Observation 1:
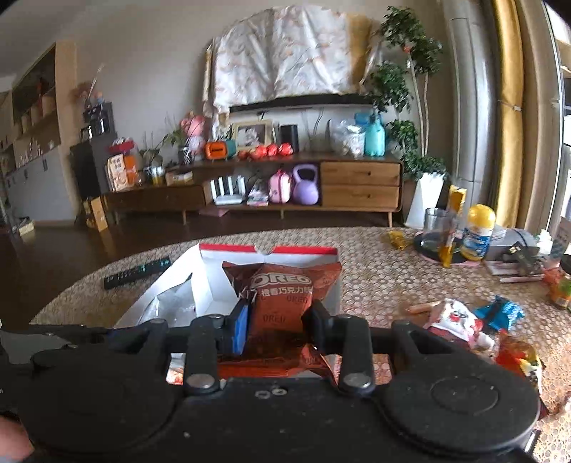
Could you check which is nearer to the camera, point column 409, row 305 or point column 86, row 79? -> point column 409, row 305
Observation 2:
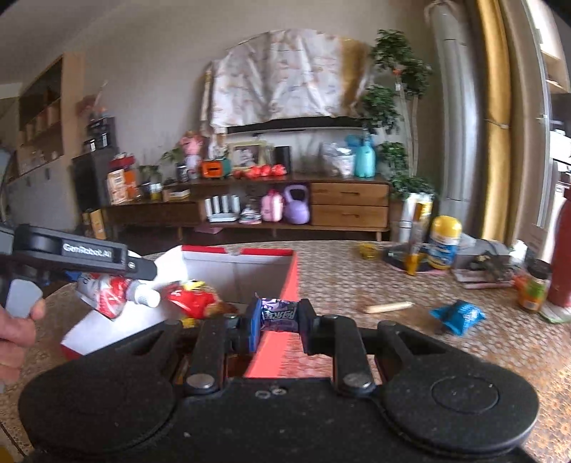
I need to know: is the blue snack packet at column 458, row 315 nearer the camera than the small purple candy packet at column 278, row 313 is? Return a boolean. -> false
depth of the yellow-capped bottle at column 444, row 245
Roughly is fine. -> 0.47 m
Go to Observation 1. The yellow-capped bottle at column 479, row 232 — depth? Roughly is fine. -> 0.41 m
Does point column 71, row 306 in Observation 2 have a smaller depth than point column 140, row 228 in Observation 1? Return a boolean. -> true
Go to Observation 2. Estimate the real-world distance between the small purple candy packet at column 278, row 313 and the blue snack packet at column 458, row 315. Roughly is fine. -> 0.34 m
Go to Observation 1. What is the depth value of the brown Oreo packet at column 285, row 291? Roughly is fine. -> 0.13 m
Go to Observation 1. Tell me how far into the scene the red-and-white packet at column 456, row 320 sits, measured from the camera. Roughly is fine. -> 0.29 m
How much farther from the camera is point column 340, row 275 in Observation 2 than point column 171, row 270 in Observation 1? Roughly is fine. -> 0.20 m
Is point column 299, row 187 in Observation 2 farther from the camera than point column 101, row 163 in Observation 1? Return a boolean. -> false
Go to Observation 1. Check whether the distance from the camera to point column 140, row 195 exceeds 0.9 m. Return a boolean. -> true
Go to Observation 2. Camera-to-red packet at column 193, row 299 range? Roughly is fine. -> 0.36 m
